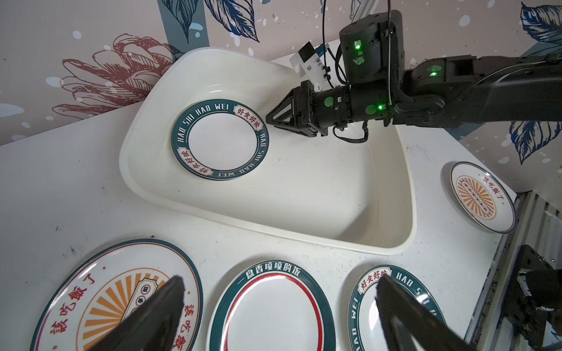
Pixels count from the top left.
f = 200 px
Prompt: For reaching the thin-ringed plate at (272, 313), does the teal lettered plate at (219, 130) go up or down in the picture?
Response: Down.

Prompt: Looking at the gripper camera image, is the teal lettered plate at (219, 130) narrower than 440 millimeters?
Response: Yes.

